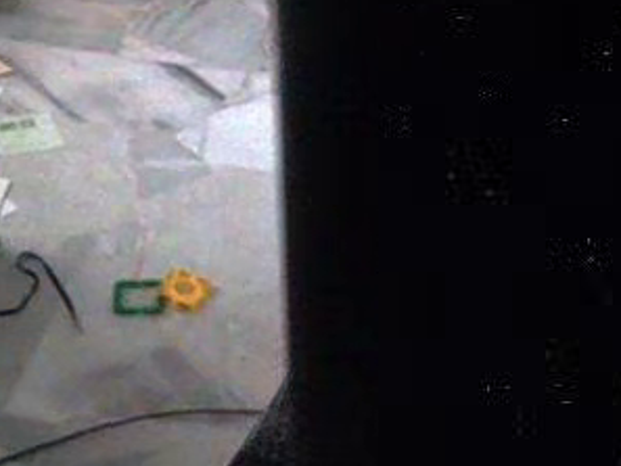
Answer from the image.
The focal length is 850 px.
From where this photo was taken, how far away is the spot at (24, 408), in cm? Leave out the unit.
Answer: 109.0
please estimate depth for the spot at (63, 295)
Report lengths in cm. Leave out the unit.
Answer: 125.8
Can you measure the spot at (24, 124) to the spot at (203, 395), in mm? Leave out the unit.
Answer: 732
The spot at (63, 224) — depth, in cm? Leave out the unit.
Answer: 139.0
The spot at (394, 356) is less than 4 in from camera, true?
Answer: yep
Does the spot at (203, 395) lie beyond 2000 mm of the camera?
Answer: nope
